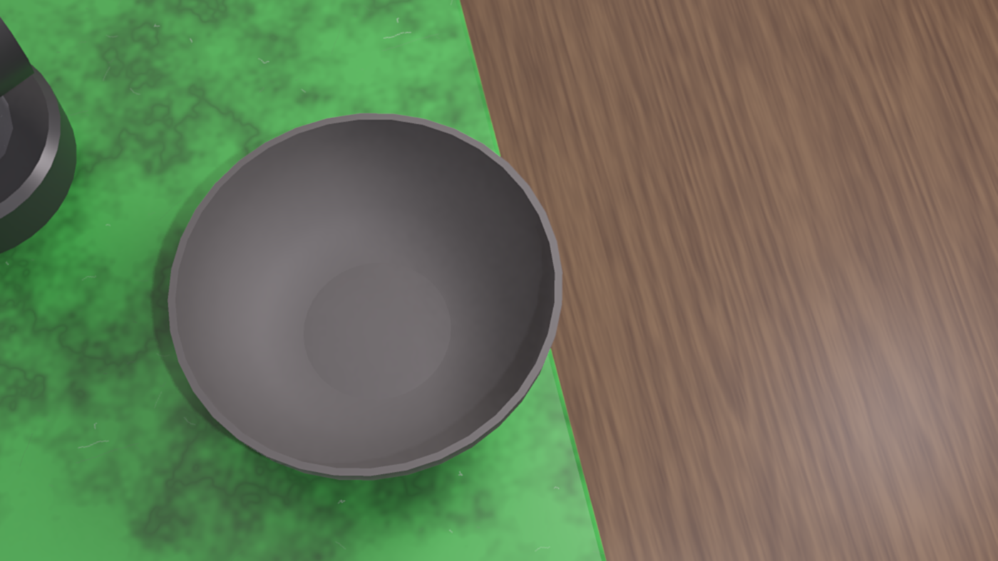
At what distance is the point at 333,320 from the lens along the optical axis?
73.8cm

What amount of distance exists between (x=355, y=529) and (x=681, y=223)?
105.2cm

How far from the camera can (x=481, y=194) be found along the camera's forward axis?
732 mm

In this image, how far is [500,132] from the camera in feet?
5.789

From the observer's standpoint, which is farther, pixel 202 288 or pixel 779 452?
pixel 779 452

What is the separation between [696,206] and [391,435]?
1050 mm

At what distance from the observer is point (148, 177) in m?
0.774

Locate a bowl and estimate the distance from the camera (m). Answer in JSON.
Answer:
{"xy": [366, 296], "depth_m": 0.742}

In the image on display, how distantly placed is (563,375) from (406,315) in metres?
0.926

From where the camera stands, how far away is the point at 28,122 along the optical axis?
0.747 metres

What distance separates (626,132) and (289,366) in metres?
1.070

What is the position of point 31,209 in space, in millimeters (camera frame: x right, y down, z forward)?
(-204, -31, 745)

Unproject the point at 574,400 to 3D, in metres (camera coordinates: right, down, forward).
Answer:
(0.073, 0.116, 1.644)

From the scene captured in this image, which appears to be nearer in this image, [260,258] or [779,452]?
[260,258]

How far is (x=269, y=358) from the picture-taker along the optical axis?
2.389 ft

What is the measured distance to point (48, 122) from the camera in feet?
2.450

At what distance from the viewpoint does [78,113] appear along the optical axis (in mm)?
789

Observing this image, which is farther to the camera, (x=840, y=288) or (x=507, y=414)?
(x=840, y=288)
